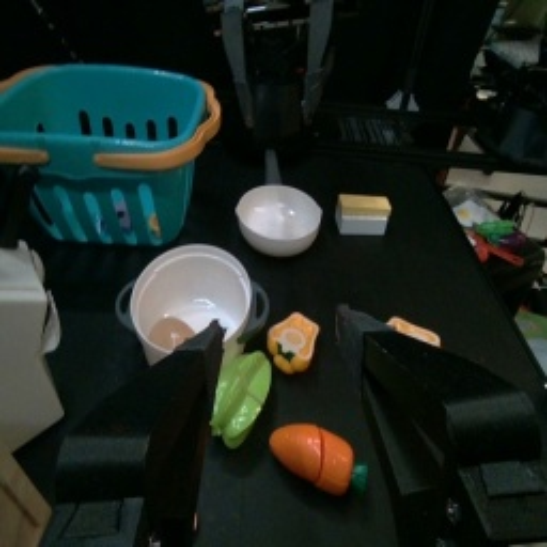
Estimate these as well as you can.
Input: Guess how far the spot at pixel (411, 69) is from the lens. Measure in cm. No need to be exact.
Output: Close to 85cm.
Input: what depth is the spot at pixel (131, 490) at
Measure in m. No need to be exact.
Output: Estimated at 0.07m.
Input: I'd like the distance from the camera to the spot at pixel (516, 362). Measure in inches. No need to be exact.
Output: Its depth is about 16in.
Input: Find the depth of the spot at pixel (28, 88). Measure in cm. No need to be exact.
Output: Approximately 46cm.
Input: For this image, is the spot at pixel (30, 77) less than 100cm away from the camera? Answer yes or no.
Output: Yes.
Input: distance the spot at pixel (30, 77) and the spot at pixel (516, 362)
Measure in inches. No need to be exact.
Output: 27in
